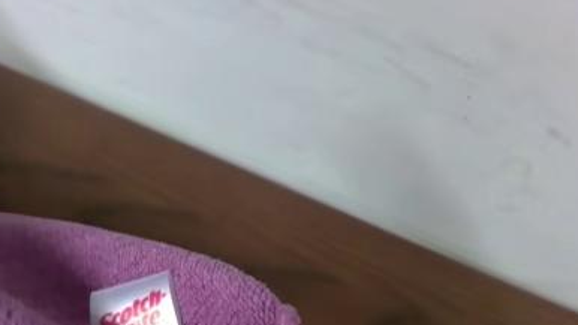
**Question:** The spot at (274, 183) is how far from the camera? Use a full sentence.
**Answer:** The spot at (274, 183) sits 43.3cm from the camera.

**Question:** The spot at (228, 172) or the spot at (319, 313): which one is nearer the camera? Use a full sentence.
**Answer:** Out of the spot at (228, 172) and the spot at (319, 313), closest to the camera is the spot at (319, 313).

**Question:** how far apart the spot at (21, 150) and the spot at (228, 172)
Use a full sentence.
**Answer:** A string stretched from the spot at (21, 150) to the spot at (228, 172) would measure 16.7cm.

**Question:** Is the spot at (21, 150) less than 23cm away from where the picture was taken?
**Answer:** Nope.

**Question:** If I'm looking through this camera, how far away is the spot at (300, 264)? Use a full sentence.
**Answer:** The z-distance from the camera to the spot at (300, 264) is 38.6cm.

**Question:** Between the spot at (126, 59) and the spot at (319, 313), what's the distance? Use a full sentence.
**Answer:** The estimated distance from the spot at (319, 313) to the spot at (126, 59) is 27.2cm.

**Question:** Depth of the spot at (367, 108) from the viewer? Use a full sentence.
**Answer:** The picture puts the spot at (367, 108) at a depth of 39.1cm.

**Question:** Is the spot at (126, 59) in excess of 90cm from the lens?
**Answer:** Nope.

